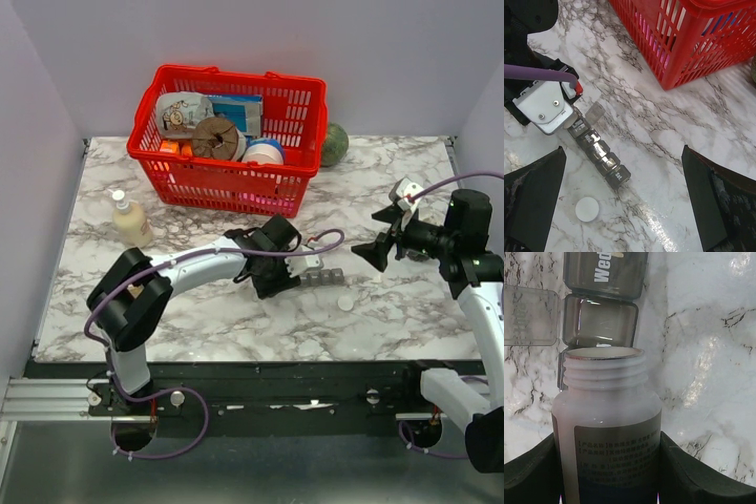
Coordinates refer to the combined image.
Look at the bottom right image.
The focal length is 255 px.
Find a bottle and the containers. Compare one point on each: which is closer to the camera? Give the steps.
Bottle: pixel (607, 438), depth ≈ 9.6 cm
Containers: pixel (601, 321), depth ≈ 13.9 cm
Compare the depths: 9.6 < 13.9
Closer to the camera: bottle
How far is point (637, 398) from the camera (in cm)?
10.2
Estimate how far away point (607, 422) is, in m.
0.095
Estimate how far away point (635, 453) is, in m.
0.102
